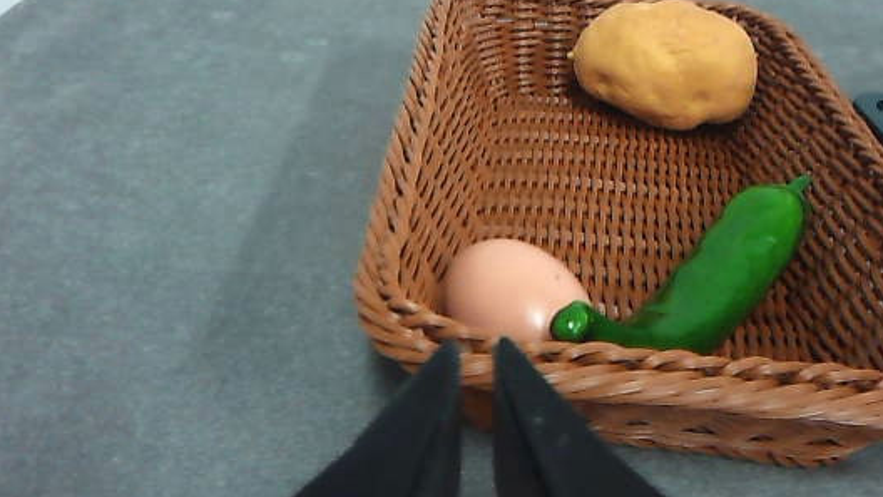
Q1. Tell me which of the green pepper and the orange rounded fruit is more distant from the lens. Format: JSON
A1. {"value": "orange rounded fruit"}

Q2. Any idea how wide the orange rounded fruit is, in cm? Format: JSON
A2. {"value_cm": 9.1}

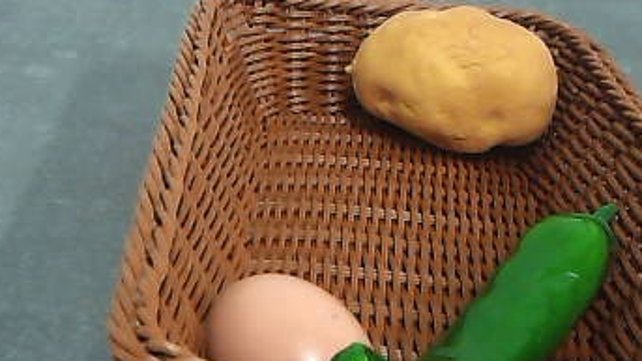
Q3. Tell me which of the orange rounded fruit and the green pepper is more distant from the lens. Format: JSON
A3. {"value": "orange rounded fruit"}

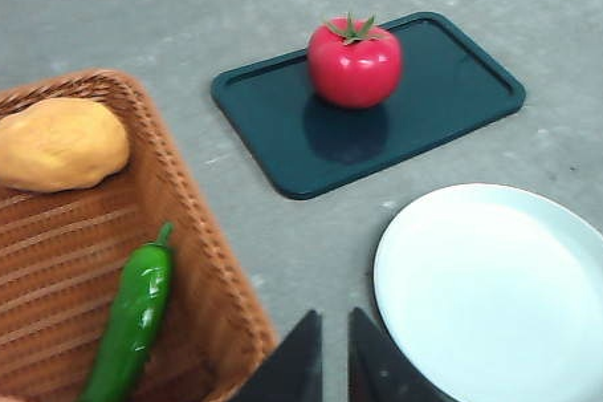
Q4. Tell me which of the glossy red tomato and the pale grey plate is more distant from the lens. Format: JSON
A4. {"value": "glossy red tomato"}

